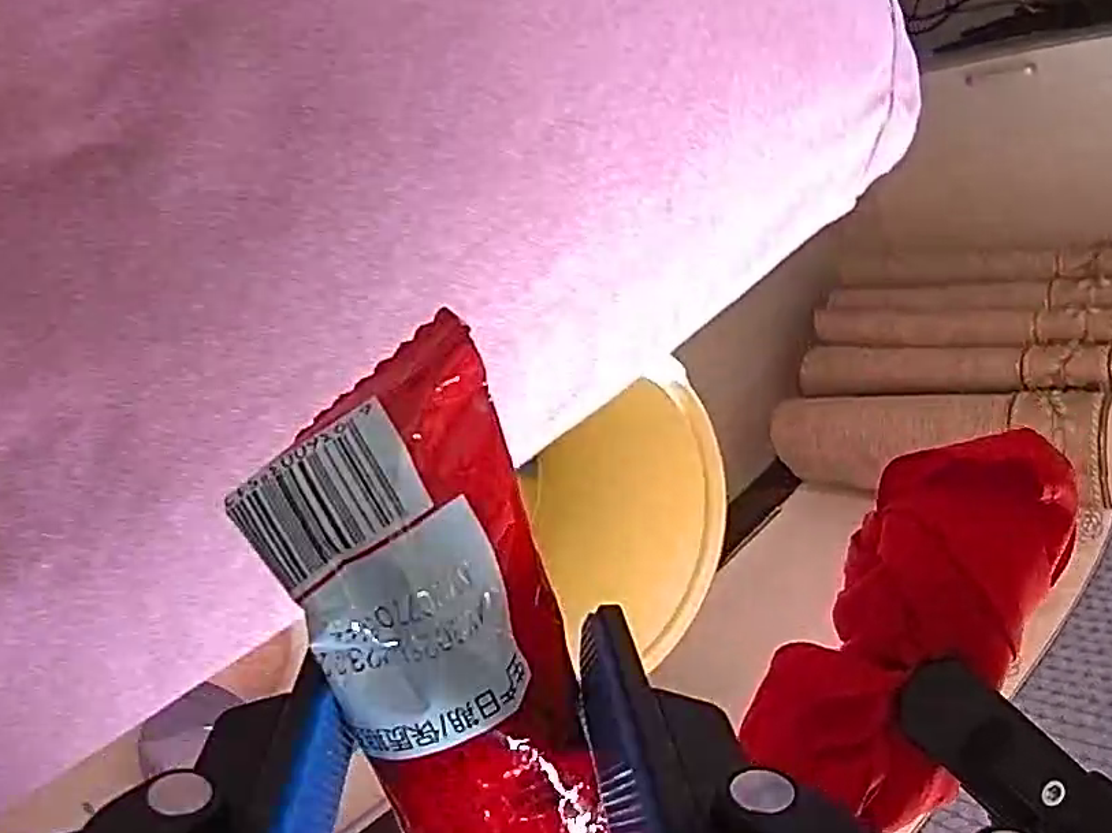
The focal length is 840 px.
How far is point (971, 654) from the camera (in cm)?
14.3
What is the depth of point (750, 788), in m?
0.076
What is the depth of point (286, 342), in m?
0.235
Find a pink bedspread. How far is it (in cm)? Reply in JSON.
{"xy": [14, 73], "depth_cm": 19.6}
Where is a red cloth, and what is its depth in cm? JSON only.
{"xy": [963, 542], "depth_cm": 14.2}
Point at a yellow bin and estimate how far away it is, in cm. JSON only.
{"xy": [629, 493], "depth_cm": 74.8}
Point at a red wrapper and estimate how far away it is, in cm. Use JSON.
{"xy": [386, 517], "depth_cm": 9.4}
